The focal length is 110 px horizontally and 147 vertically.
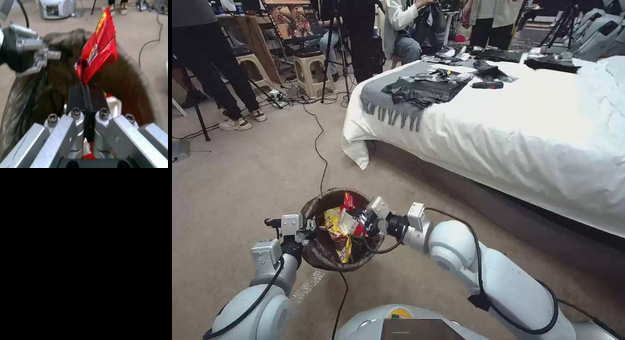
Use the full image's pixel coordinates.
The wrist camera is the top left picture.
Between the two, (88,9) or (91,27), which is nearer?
(91,27)

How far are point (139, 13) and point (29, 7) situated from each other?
1981 millimetres

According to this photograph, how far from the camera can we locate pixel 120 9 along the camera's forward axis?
171.4 centimetres

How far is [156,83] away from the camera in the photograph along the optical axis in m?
0.85

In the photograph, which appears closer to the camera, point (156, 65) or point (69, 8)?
point (156, 65)

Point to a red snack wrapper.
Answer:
(97,59)

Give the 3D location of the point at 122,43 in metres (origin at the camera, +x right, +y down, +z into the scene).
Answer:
(0.388, -0.314, 1.202)

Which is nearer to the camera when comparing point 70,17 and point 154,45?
point 154,45

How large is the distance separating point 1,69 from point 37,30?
0.67 metres

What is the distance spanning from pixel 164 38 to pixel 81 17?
1.05m

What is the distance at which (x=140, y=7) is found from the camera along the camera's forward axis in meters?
1.78

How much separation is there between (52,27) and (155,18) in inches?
53.97

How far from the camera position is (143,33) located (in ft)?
4.34

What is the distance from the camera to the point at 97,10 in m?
1.86

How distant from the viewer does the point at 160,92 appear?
2.606 ft

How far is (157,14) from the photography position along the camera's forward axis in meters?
1.67

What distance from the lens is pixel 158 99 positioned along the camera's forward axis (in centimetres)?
75.7

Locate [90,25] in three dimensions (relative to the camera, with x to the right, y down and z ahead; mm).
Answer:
(84, -570, 1496)
